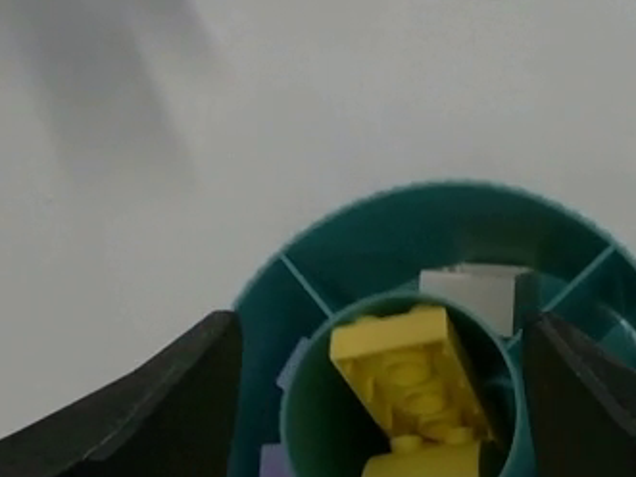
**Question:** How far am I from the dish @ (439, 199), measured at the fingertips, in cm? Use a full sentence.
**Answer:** The distance from the fingertips to the dish @ (439, 199) is 9.9 cm.

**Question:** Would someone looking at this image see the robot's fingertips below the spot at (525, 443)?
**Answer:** No.

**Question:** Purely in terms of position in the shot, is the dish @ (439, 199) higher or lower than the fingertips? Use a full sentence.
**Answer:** The dish @ (439, 199) is higher in the shot.

